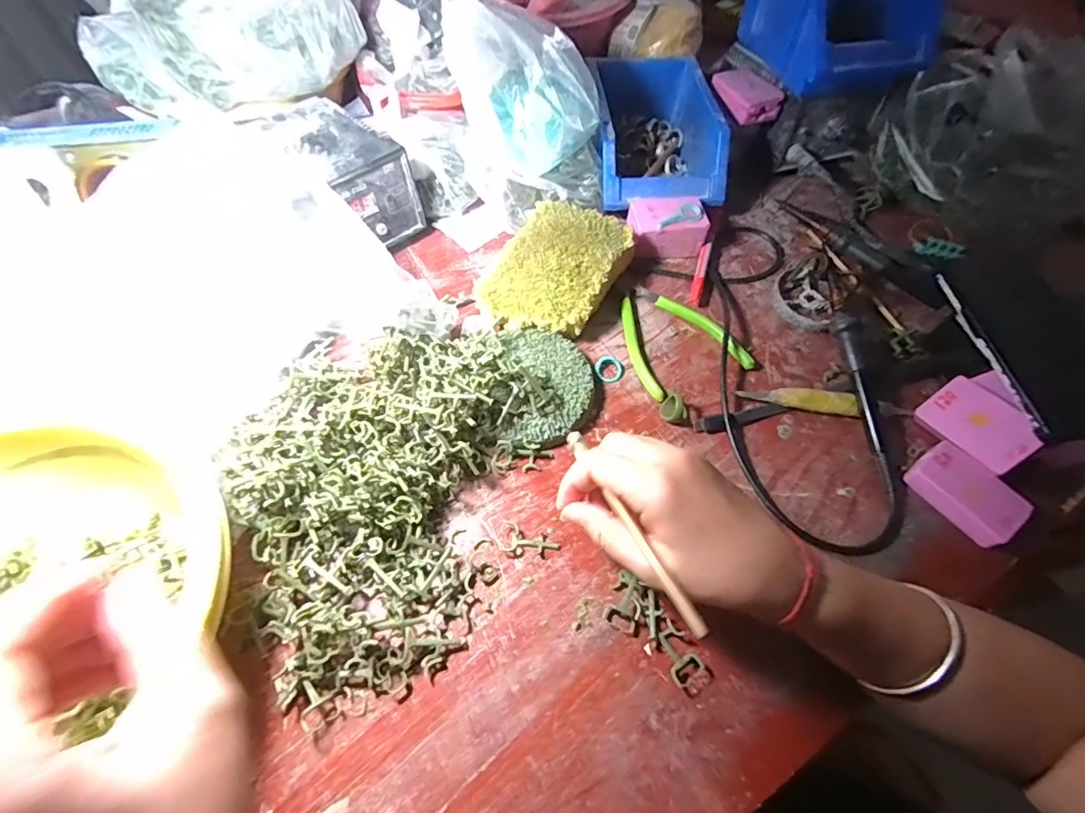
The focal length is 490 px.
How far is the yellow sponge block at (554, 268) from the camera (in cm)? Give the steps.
Opposite edges: (595, 209), (512, 328)
Physical span ~ 12.8 cm
Span in pixels = sqrt((595 - 512)**2 + (328 - 209)**2) = 145 px
Depth = focal length * physical span / span in pixels = 490 * 12.8 / 145 = 43.3 cm
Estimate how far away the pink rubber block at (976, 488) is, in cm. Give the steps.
Opposite edges: (922, 455), (1016, 534)
Physical span ~ 9.0 cm
Span in pixels = sqrt((1016 - 922)**2 + (534 - 455)**2) = 123 px
Depth = focal length * physical span / span in pixels = 490 * 9.0 / 123 = 35.9 cm
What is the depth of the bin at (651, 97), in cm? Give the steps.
Opposite edges: (624, 59), (624, 211)
Physical span ~ 15.9 cm
Span in pixels = 211 - 59 = 152 px
Depth = focal length * physical span / span in pixels = 490 * 15.9 / 152 = 51.3 cm
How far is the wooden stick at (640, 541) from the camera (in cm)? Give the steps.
Opposite edges: (569, 433), (706, 637)
Physical span ~ 13.8 cm
Span in pixels = sqrt((706 - 569)**2 + (637 - 433)**2) = 246 px
Depth = focal length * physical span / span in pixels = 490 * 13.8 / 246 = 27.5 cm
